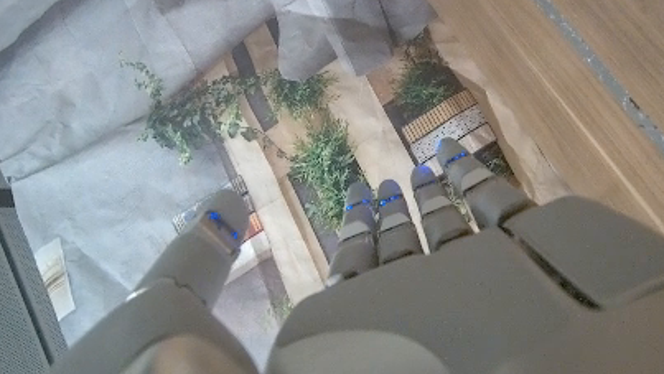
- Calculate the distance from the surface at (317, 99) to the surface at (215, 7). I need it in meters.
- 0.284 m
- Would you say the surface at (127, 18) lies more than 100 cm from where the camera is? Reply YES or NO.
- NO
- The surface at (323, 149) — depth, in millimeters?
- 591 mm
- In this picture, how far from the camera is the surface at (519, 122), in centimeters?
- 50.9 cm
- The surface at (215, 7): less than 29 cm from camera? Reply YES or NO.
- NO
